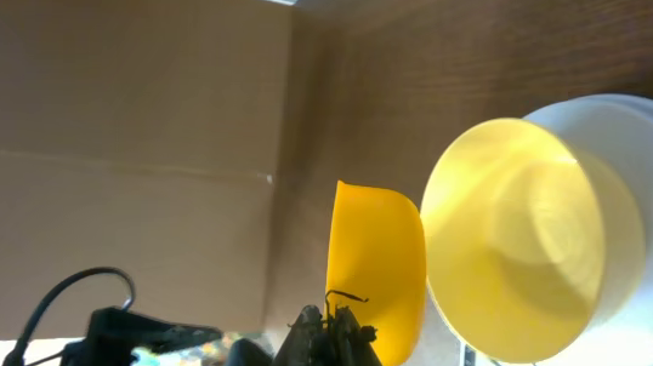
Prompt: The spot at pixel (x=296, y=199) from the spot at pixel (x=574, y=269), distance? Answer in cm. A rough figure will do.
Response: 63 centimetres

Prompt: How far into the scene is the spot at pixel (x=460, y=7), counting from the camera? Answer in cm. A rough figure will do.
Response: 36 centimetres

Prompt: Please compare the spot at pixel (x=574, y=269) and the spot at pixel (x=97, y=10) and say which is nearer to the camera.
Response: The spot at pixel (x=574, y=269)

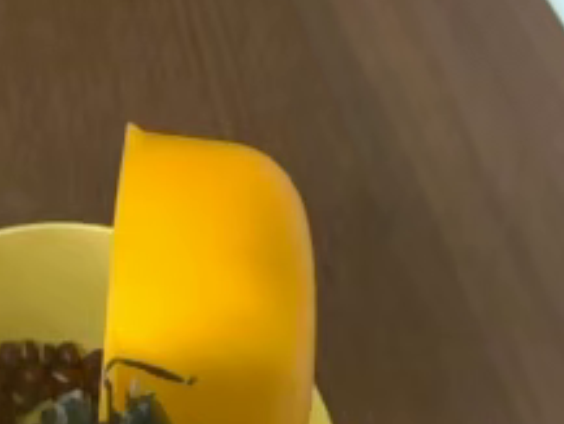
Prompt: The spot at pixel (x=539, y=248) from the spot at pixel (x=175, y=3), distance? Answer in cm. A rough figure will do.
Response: 20 centimetres

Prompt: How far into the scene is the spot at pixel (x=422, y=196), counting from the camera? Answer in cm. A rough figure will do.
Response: 39 centimetres

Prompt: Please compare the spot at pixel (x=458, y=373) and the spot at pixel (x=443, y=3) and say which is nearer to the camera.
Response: The spot at pixel (x=458, y=373)

